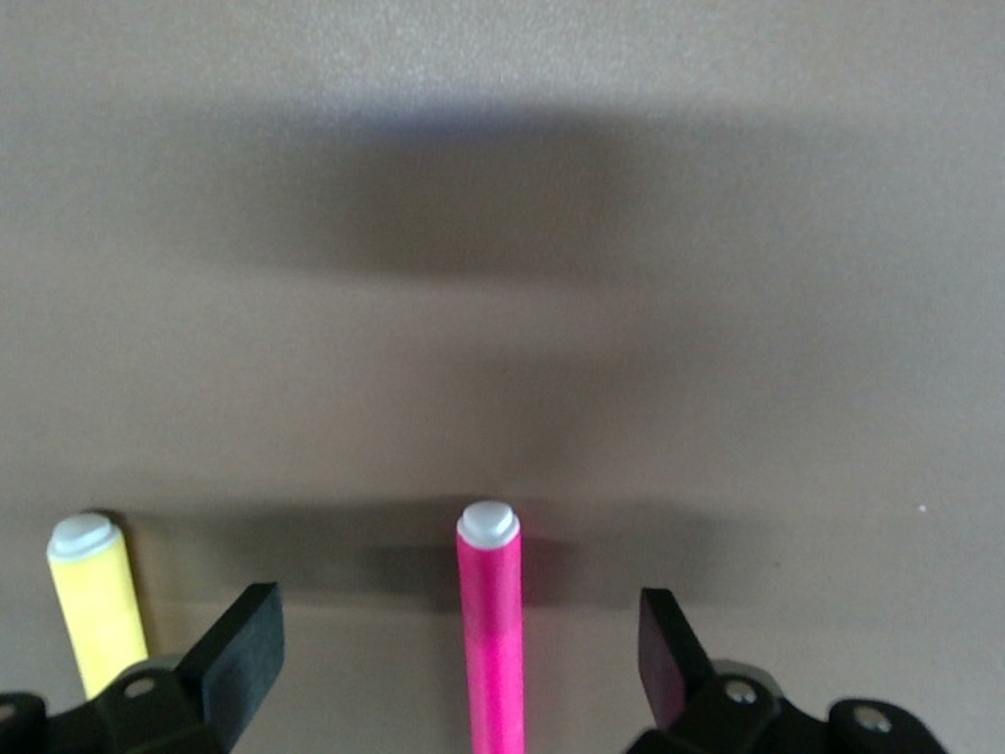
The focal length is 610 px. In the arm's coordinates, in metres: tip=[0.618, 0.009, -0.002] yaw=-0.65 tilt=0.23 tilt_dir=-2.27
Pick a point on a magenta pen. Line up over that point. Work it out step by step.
Magenta pen: at (490, 525)
Going straight down, the gripper lands at: (466, 600)
Gap right in the picture ≈ 0.007 m
Gap up in the picture ≈ 0.028 m
Picture right, in the arm's axes = (cos(yaw), sin(yaw)) = (cos(-0.65), sin(-0.65)) = (0.796, -0.605)
Picture up, in the arm's axes = (-sin(yaw), cos(yaw)) = (0.605, 0.796)
Move = gap right × picture right + gap up × picture up = 0.007 × (0.796, -0.605) + 0.028 × (0.605, 0.796) = (0.023, 0.018) m
Target = tip + move = (0.618, 0.009) + (0.023, 0.018) = (0.641, 0.027) m
Distance to move = √(0.023² + 0.018²) = 0.029 m
Lined up before the move (within 0.02 m)? 0.029 ≥ 0.02, so no
